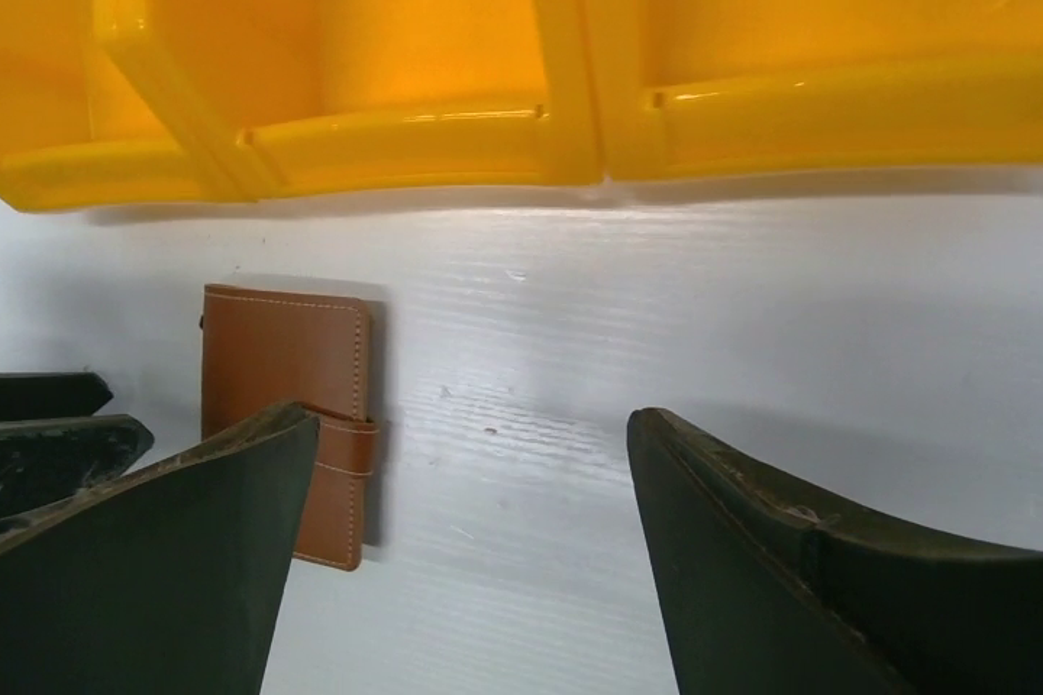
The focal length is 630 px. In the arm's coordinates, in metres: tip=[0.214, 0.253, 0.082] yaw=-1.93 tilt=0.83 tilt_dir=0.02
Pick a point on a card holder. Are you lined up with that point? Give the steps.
Card holder: at (287, 340)
Spot straight below the gripper: (551, 376)
Gap right in the image ≈ -0.099 m
Gap up in the image ≈ 0.010 m
Image right, in the arm's axes = (cos(yaw), sin(yaw)) = (cos(-1.93), sin(-1.93)) = (-0.352, -0.936)
Image up, in the arm's axes = (-sin(yaw), cos(yaw)) = (0.936, -0.352)
Move = gap right × image right + gap up × image up = -0.099 × (-0.352, -0.936) + 0.010 × (0.936, -0.352) = (0.044, 0.089) m
Target = tip + move = (0.214, 0.253) + (0.044, 0.089) = (0.258, 0.342) m
Length of the move = √(0.044² + 0.089²) = 0.099 m
Lined up (within 0.02 m)? 0.099 ≥ 0.02, so no
